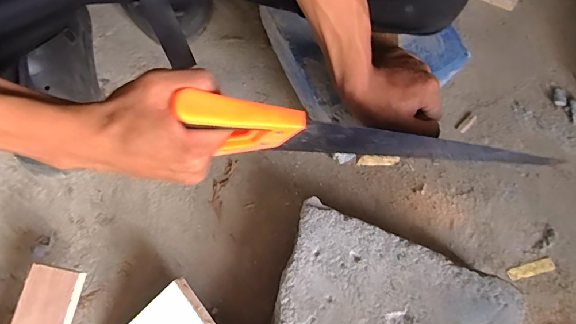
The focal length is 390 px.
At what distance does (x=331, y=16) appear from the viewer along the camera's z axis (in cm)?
32.7

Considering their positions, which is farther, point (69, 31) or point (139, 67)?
point (139, 67)

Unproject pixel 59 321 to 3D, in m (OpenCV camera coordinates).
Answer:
(-0.252, 0.177, 0.434)

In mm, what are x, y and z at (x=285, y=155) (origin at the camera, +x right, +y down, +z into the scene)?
(-4, -8, 534)

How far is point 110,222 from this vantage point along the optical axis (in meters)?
0.518

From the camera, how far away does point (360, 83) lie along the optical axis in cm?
37.8

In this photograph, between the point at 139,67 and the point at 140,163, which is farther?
the point at 139,67

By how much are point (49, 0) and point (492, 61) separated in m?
0.554

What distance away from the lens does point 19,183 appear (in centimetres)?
53.5

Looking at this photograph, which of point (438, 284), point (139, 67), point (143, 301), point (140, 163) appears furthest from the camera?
point (139, 67)

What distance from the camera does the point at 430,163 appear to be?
1.716 feet

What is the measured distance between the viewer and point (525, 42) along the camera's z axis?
0.569m

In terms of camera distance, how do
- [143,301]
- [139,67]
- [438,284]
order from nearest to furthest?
[438,284], [143,301], [139,67]

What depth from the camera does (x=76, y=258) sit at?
1.657ft

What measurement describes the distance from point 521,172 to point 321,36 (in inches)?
13.58

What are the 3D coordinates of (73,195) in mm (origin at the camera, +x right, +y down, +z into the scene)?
(-289, 45, 529)

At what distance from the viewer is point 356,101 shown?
385 mm

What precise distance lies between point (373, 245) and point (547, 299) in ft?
0.775

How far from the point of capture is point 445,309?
40.5cm

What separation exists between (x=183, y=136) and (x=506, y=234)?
425 mm

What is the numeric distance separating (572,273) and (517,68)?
0.928ft

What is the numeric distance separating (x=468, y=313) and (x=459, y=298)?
17 mm

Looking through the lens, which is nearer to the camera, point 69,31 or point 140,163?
point 140,163
